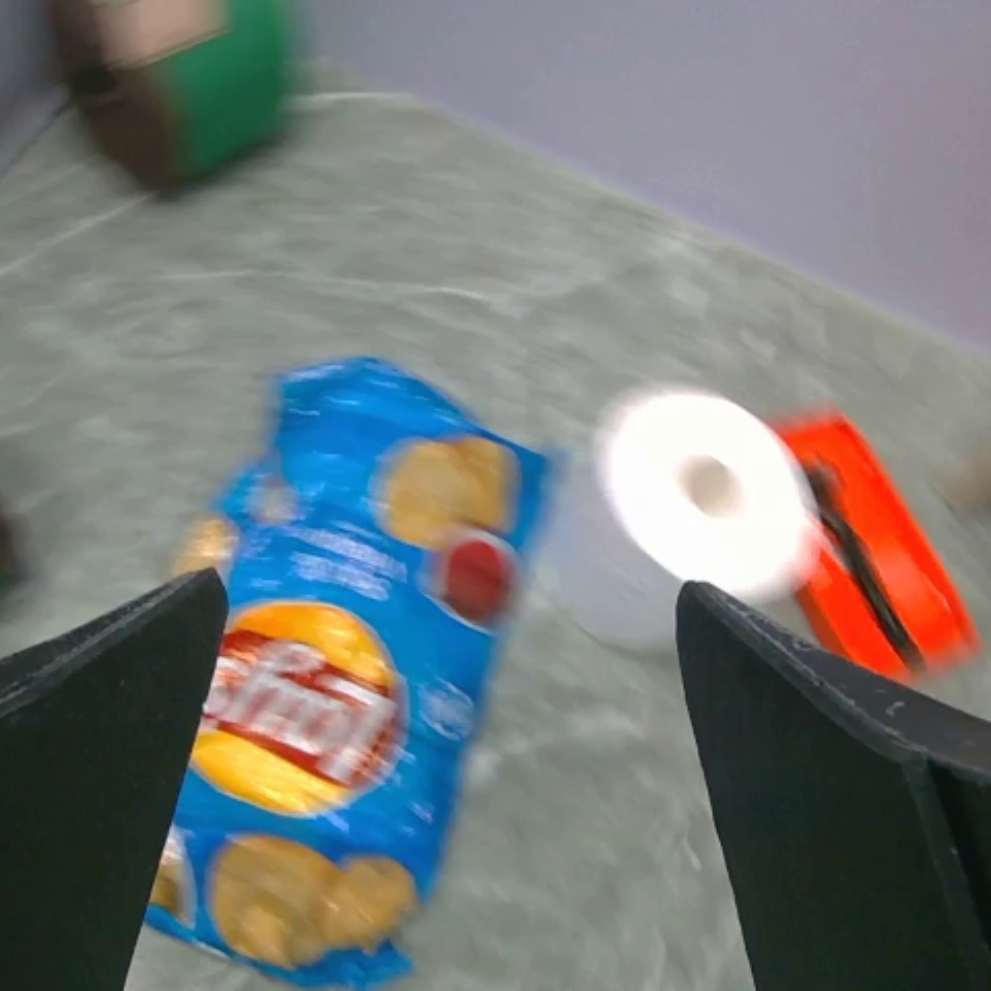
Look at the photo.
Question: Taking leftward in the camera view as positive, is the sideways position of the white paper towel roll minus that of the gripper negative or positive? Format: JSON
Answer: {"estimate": "negative"}

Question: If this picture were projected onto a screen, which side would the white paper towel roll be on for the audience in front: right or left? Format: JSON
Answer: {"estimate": "right"}

